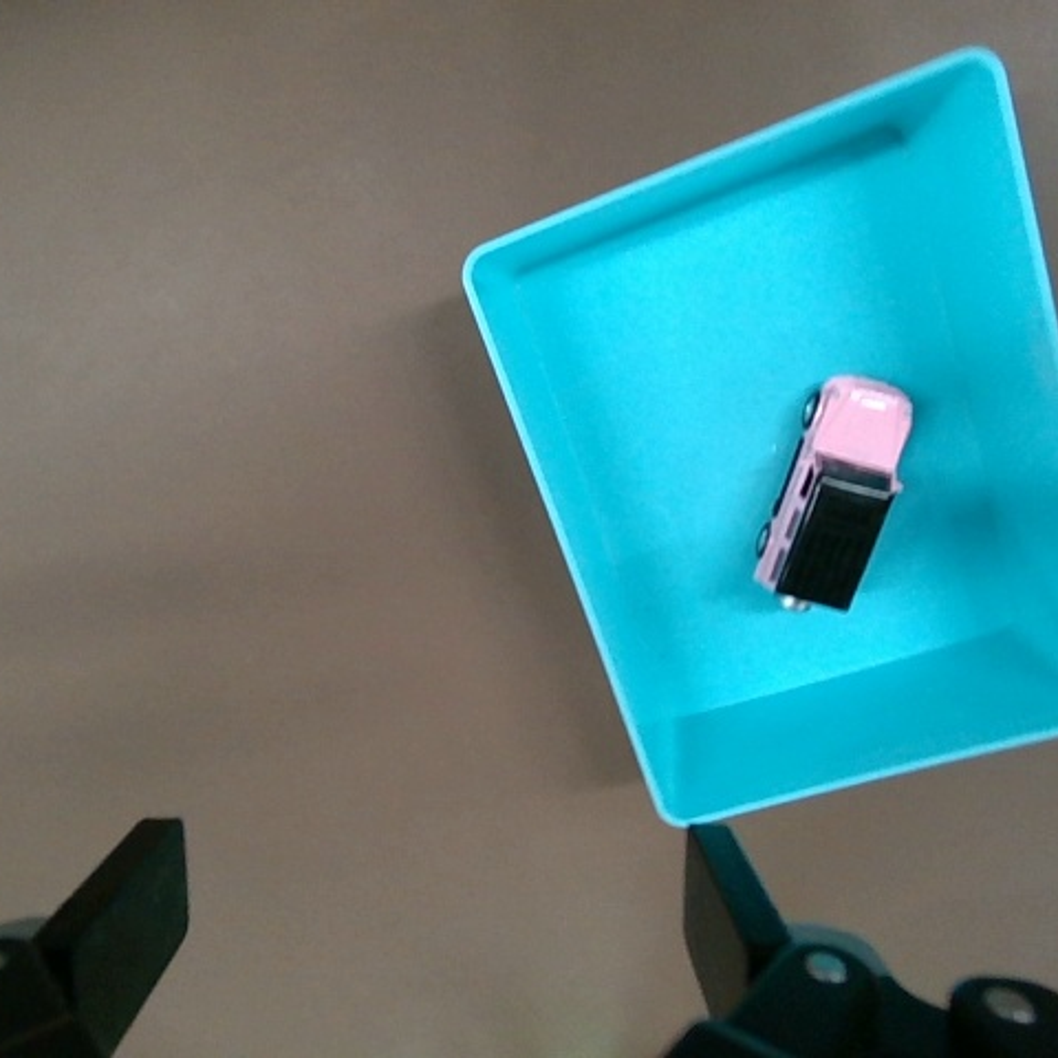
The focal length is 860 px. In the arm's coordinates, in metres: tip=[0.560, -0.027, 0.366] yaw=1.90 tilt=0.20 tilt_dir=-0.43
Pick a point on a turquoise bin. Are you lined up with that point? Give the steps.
Turquoise bin: pixel (552, 455)
Spot straight below the gripper: (549, 510)
Gap right in the picture ≈ -0.001 m
Gap up in the picture ≈ 0.021 m
Picture right, in the arm's axes = (cos(yaw), sin(yaw)) = (cos(1.90), sin(1.90)) = (-0.323, 0.946)
Picture up, in the arm's axes = (-sin(yaw), cos(yaw)) = (-0.946, -0.323)
Move = gap right · picture right + gap up · picture up = -0.001 · (-0.323, 0.946) + 0.021 · (-0.946, -0.323) = (-0.020, -0.008) m
Target = tip + move = (0.560, -0.027) + (-0.020, -0.008) = (0.540, -0.035) m
Length of the move = √((-0.020)² + (-0.008)²) = 0.022 m
Lined up (within 0.02 m)? 0.022 ≥ 0.02, so no
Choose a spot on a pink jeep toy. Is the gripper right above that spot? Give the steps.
Pink jeep toy: pixel (832, 490)
Spot straight below the gripper: (549, 510)
Gap right in the picture ≈ 0.146 m
Gap up in the picture ≈ 0.004 m
Picture right, in the arm's axes = (cos(yaw), sin(yaw)) = (cos(1.90), sin(1.90)) = (-0.323, 0.946)
Picture up, in the arm's axes = (-sin(yaw), cos(yaw)) = (-0.946, -0.323)
Move = gap right · picture right + gap up · picture up = 0.146 · (-0.323, 0.946) + 0.004 · (-0.946, -0.323) = (-0.051, 0.137) m
Target = tip + move = (0.560, -0.027) + (-0.051, 0.137) = (0.509, 0.110) m
Length of the move = √((-0.051)² + 0.137²) = 0.146 m
Lined up (within 0.02 m)? 0.146 ≥ 0.02, so no
